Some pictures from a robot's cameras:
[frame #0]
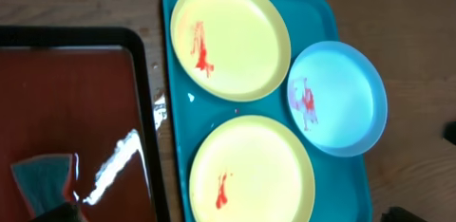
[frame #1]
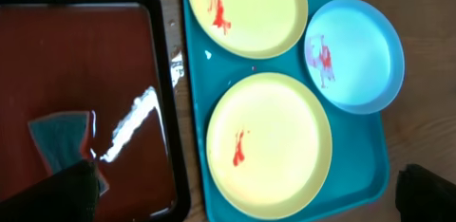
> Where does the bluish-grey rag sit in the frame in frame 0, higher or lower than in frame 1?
Lower
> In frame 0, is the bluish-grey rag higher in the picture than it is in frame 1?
No
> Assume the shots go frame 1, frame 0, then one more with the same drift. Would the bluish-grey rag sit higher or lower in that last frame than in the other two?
Lower
